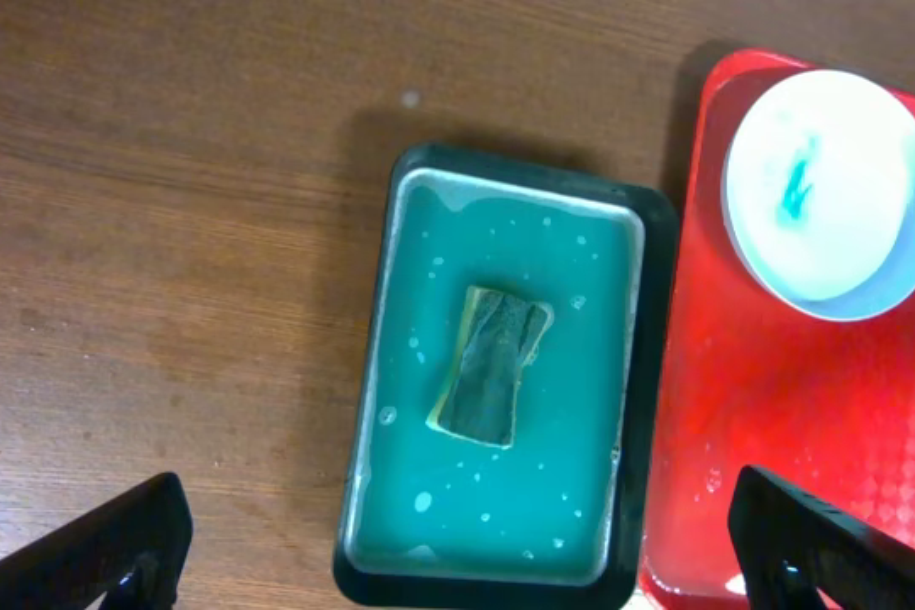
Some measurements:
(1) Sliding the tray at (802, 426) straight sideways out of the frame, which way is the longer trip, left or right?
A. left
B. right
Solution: A
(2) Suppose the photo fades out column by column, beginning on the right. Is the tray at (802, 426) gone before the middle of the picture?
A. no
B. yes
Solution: B
